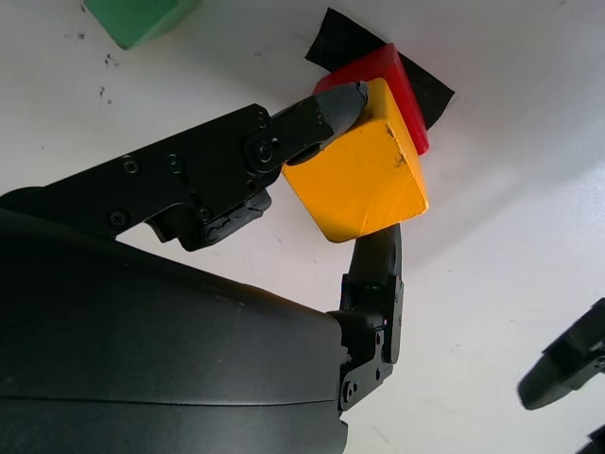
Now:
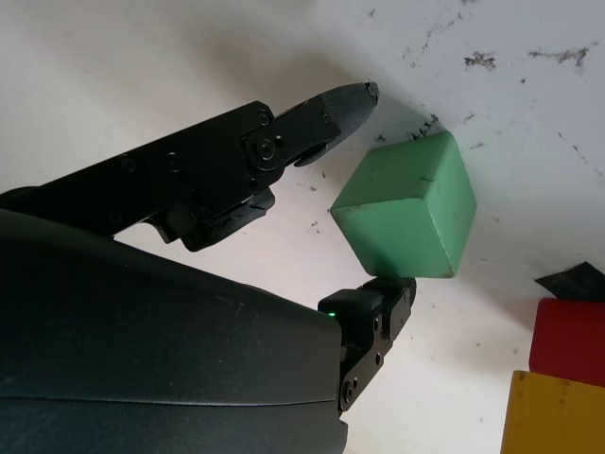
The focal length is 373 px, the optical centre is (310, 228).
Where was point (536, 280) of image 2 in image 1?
[307, 56]
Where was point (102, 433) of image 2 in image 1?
on the gripper
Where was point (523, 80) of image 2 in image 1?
out of view
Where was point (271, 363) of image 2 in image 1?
on the gripper
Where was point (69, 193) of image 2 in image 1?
on the gripper
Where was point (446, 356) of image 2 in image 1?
[285, 219]
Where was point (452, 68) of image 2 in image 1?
out of view
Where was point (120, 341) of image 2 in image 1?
on the gripper
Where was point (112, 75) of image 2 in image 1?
out of view
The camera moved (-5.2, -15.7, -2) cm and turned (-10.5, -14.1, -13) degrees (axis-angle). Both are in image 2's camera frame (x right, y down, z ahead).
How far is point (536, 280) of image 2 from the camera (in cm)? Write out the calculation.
Same point in image 1: (307, 56)
Lens distortion: small
With the camera's turn undone = (307, 56) rotated by (10.5, 14.1, 13) degrees = (460, -30)
Shift in y = -30 - 280 = -310 px
Pixels from centre = -30 - 228 = -258 px
Depth = (focal length * move down - pixels from centre * move ahead) / shift = (373 * (-15.7) - (-258) * (-2)) / (-310) = (-5856.1 - 516) / (-310) = -6372.1 / (-310) = 20.6 cm
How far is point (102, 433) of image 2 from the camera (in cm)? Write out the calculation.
Same point in image 1: it moves with the camera, so can't triangulate
Estimated depth ~ 5.0 cm
